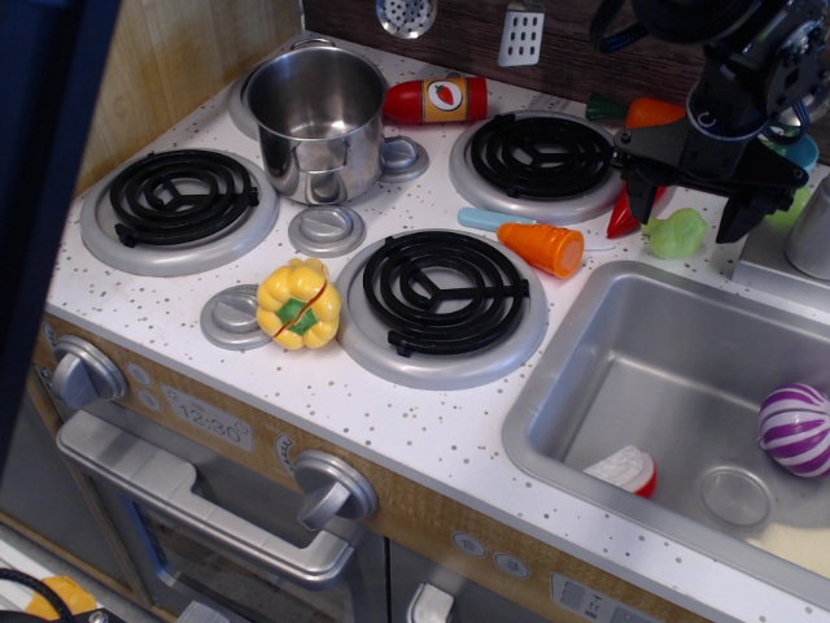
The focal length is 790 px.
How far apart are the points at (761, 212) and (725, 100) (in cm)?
9.0
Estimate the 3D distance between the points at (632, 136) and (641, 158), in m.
0.015
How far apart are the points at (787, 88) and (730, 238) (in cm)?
13.3
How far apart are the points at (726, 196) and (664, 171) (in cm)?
3.8
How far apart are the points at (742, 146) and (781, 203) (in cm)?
6.1
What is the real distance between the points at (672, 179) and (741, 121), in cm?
8.0
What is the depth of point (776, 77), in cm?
33.8
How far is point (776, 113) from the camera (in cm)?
37.4
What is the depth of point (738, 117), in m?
0.376
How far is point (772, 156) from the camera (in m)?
0.432
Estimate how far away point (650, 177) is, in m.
0.455
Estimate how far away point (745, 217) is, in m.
0.450
